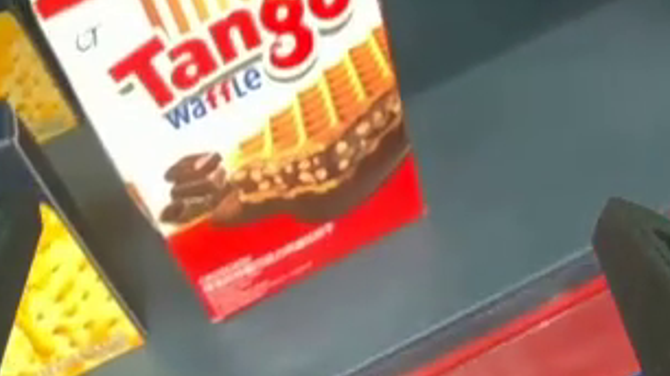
Compare the depth of the waffle box at (226, 75) and the spot at pixel (469, 180); which is closer to the camera?
waffle box at (226, 75)
what depth is the spot at pixel (565, 213) at
In centimeters, please.
28.6
please estimate depth for the spot at pixel (68, 125)
In centimeters, please.
41.6
Give an estimate of the distance between the spot at pixel (565, 213) and the waffle box at (226, 75). In centimeters, please.
14.2
Give me the range from the camera to the spot at pixel (581, 252). In centimeters, please.
27.0
the camera and the spot at pixel (375, 90) less than 10 cm apart? (Y/N)
N.
Give the depth of the spot at pixel (555, 112) relative to the camera. In centimeters, please.
33.3
the camera and the spot at pixel (417, 134) more than 67 cm apart? (Y/N)
N.
